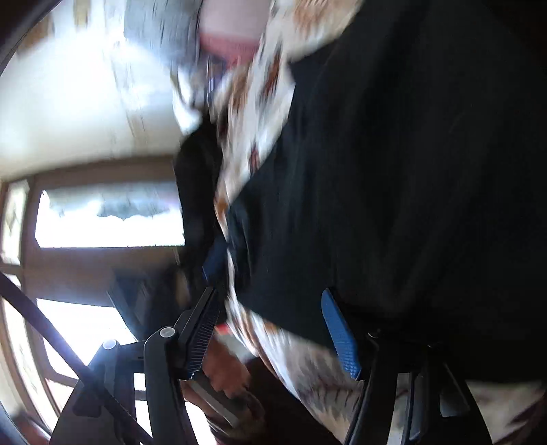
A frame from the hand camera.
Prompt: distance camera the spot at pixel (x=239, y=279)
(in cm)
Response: roughly 29.1 centimeters

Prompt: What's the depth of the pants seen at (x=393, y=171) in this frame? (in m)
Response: roughly 0.087 meters

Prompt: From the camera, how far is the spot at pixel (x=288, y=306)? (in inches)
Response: roughly 7.0 inches

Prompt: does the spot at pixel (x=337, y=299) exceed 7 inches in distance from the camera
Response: no

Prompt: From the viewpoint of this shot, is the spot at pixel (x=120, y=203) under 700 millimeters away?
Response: no

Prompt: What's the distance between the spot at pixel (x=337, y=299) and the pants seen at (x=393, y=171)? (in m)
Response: roughly 0.070 meters

